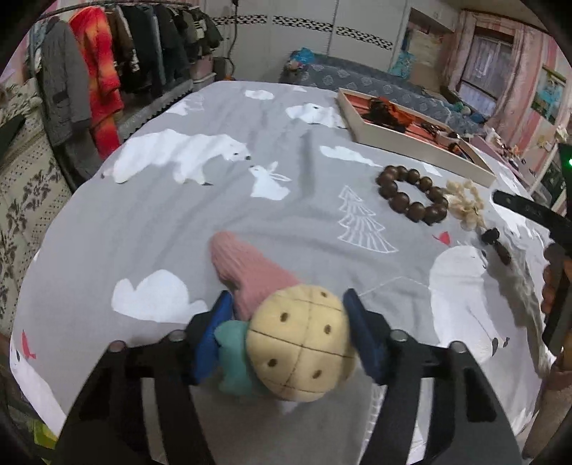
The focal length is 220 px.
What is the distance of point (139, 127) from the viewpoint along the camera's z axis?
123.8 cm

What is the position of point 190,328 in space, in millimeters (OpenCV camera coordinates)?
(-40, 39, 79)

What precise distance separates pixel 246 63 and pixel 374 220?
143.25 inches

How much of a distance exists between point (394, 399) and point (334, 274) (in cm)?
10.7

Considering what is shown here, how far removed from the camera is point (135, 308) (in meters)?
0.111

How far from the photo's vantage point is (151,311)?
0.112 m

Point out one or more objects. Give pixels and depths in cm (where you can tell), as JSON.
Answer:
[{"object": "cream scrunchie", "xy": [465, 204], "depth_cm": 20.6}, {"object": "plush hair ornament", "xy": [300, 343], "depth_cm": 8.0}, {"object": "cream tray", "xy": [422, 150], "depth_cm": 28.4}, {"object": "brown wooden bead bracelet", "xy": [411, 197]}]

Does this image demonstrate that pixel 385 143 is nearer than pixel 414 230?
No

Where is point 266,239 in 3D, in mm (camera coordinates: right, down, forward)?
(-15, 3, 161)

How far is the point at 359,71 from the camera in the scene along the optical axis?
7.685 ft

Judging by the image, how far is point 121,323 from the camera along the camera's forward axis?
10.2cm

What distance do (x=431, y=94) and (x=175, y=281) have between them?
3.829 metres

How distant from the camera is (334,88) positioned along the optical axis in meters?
1.296

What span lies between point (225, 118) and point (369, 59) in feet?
11.785

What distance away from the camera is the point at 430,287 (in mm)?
150

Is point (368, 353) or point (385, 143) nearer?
point (368, 353)

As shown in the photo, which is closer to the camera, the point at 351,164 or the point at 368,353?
the point at 368,353

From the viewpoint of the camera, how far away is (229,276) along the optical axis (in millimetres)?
130
